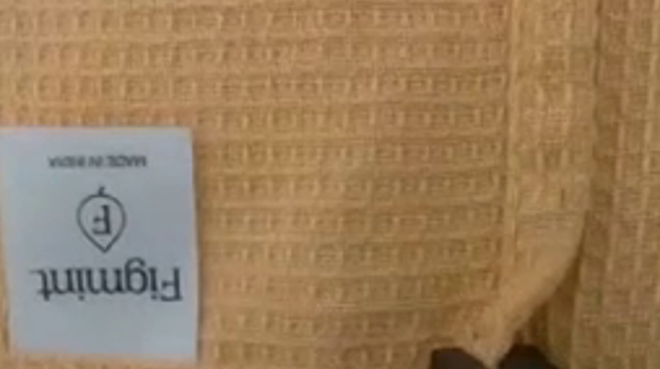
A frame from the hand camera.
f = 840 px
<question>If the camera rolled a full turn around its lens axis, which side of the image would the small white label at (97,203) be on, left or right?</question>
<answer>Left.</answer>
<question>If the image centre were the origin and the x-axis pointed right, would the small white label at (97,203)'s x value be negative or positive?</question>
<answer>Negative.</answer>
